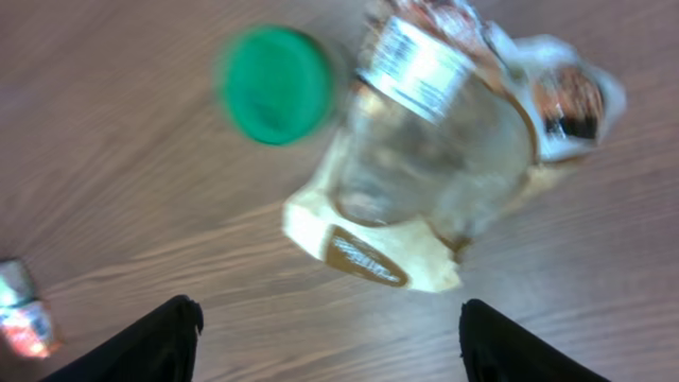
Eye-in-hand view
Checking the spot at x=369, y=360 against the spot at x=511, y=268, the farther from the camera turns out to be the spot at x=369, y=360.
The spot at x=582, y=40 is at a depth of 21 centimetres.
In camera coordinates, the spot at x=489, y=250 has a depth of 27 centimetres.
